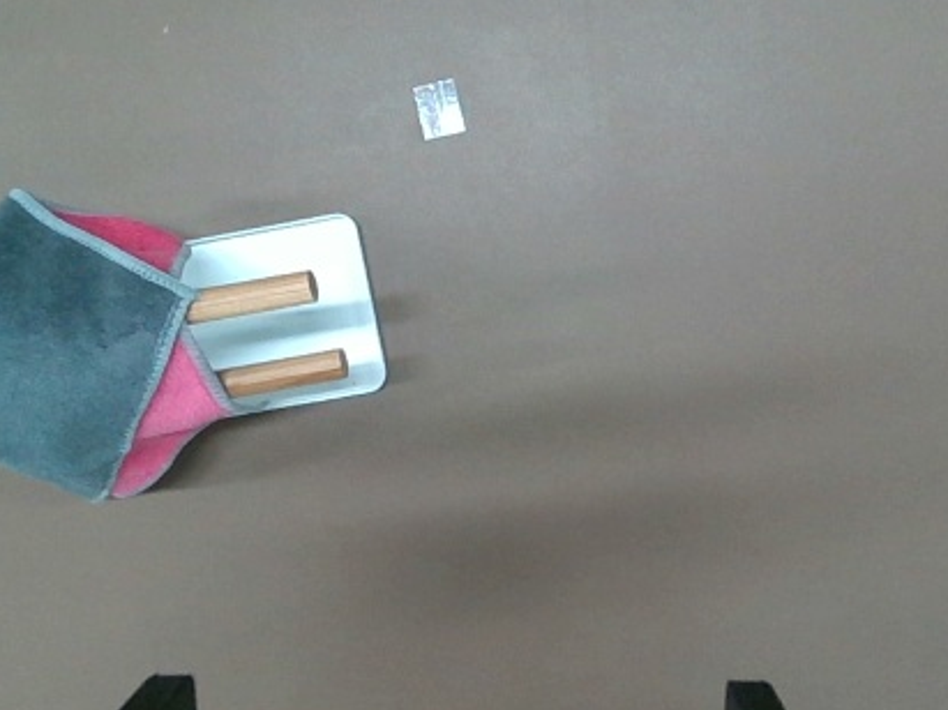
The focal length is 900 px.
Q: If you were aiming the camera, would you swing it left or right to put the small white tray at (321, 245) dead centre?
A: left
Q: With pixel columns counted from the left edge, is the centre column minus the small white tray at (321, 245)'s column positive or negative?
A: positive
